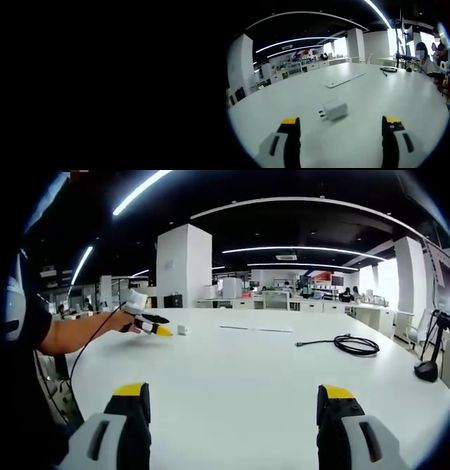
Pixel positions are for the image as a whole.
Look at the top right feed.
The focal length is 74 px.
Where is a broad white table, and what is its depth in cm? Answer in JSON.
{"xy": [366, 101], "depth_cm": 21.0}
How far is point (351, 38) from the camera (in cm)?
398.8
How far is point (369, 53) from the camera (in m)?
4.82
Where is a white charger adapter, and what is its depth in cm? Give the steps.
Position in the image: (335, 108)
Endpoints: (325, 112), (347, 104)
Span in the image = sqrt((347 - 325)^2 + (112 - 104)^2) = 23 px
Physical span ≈ 4.9 cm
Depth = focal length * physical span / span in the image = 74 * 4.9 / 23 = 15.8 cm
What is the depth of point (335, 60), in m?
2.91
